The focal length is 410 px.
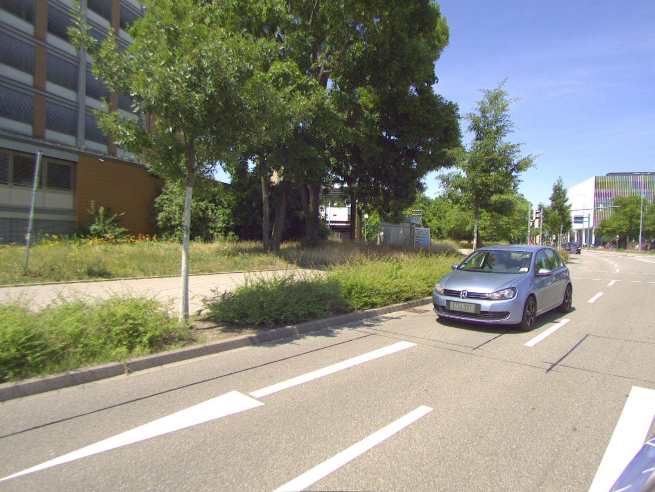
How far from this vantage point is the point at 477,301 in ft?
23.0

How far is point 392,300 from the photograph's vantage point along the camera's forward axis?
905 cm

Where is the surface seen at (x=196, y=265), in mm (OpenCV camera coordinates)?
(-4317, 613, 13469)

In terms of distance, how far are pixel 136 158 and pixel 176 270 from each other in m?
7.05

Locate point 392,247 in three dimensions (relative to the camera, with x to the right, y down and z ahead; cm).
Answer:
(420, 11, 2608)

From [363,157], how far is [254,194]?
1233cm

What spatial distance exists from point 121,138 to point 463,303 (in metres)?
6.09

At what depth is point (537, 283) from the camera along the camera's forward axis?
7.27 metres

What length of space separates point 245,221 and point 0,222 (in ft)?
46.4

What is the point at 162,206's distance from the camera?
25004 millimetres

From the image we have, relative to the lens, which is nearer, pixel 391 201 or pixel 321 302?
pixel 321 302

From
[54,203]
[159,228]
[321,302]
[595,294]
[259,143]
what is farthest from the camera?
[159,228]

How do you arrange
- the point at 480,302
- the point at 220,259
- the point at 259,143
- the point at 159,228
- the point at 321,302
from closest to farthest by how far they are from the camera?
the point at 259,143 < the point at 480,302 < the point at 321,302 < the point at 220,259 < the point at 159,228

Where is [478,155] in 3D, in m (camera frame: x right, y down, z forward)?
(5.41, -3.11, 14.40)

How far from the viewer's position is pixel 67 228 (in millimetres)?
20408

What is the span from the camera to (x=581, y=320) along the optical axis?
25.8ft

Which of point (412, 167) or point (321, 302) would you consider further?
point (412, 167)

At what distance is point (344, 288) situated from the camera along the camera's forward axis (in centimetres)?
880

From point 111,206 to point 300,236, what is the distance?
41.2 ft

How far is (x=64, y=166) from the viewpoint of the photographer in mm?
20340

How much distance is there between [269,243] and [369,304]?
11.6 meters

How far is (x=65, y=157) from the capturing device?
1999cm

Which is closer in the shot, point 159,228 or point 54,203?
point 54,203
